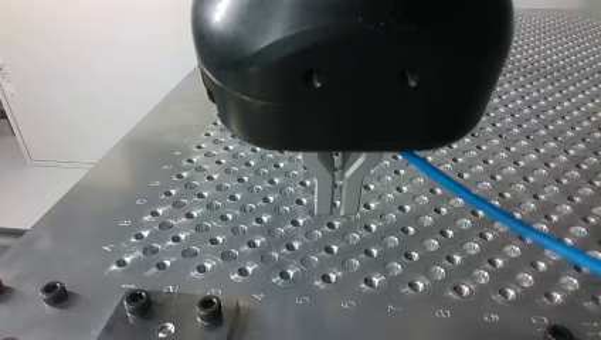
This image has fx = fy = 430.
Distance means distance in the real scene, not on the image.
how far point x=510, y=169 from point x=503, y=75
193 mm
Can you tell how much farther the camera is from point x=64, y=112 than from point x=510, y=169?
1167 mm
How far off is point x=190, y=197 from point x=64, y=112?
1428 mm
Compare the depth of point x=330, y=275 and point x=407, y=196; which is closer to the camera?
point x=330, y=275
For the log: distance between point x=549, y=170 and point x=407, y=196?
102 mm
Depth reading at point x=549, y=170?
283 mm
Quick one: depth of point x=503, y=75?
438 mm
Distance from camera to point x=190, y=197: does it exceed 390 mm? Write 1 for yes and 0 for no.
0
